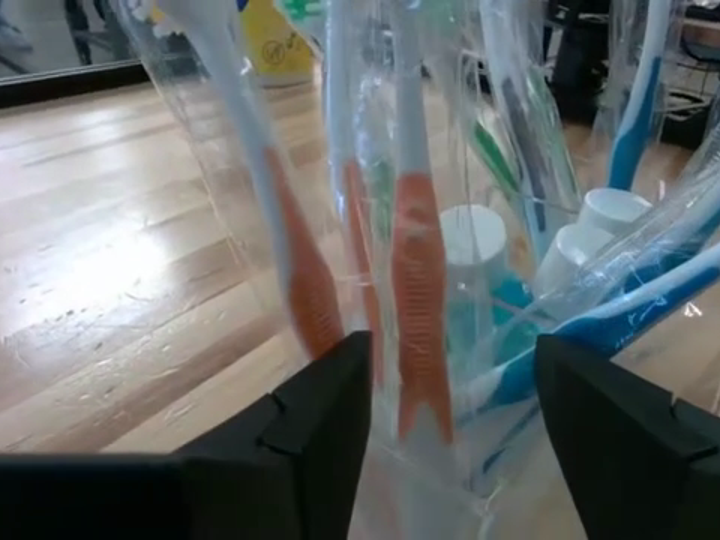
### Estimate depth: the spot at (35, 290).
26.2 cm

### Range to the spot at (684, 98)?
54.0 cm

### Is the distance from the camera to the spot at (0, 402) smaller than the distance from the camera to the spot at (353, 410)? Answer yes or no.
no

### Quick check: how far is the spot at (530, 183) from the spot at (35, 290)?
24.8 cm

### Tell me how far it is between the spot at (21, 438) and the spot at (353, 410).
16.8 cm

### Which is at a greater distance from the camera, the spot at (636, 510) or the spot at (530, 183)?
the spot at (530, 183)

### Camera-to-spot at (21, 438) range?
19.1 cm

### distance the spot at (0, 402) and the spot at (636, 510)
23.0 cm

